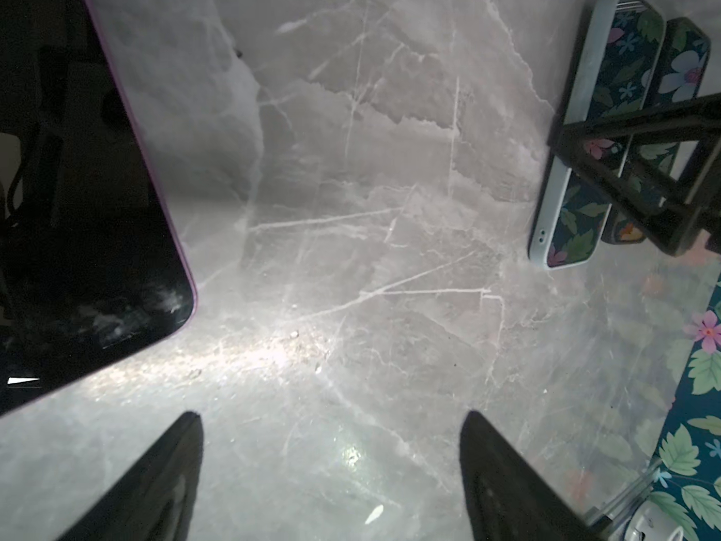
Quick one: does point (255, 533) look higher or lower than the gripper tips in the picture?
lower

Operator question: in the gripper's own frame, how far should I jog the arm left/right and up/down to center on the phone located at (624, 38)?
6.7 inches to the right; 3.7 inches up

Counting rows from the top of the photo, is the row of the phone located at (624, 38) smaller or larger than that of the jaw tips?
smaller

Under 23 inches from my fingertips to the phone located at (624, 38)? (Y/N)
Y

